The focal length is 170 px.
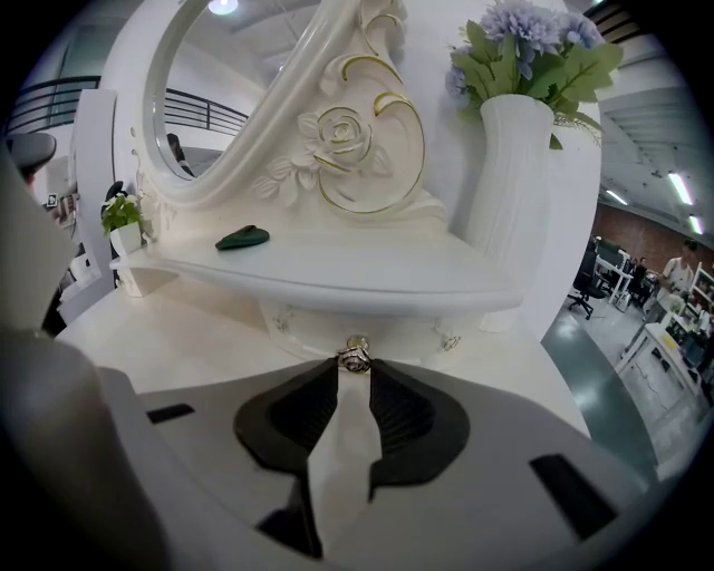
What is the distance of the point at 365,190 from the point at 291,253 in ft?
0.36

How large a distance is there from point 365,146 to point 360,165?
2.0 centimetres

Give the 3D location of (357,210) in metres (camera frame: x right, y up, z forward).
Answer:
(0.001, 0.080, 0.183)

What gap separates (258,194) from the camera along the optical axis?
191 mm

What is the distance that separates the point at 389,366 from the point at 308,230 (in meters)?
0.17

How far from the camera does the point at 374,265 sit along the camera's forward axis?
100 mm

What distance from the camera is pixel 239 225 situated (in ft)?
0.71

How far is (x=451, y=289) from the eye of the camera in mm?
76

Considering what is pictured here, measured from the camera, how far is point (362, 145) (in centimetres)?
13.5

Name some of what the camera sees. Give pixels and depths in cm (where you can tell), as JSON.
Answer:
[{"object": "round metal knob", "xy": [355, 359]}, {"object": "dark green dish", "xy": [243, 235], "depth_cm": 14.5}]

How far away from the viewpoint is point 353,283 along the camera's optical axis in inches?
3.18

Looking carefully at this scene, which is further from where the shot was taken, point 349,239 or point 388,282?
point 349,239

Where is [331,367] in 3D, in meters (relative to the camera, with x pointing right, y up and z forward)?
(-0.015, -0.053, 0.095)

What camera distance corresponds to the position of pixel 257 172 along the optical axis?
17.5 cm

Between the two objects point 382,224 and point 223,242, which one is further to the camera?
point 382,224

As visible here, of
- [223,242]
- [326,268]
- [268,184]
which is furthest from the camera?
[268,184]

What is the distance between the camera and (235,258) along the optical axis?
11.7 centimetres

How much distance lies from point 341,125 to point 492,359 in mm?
279
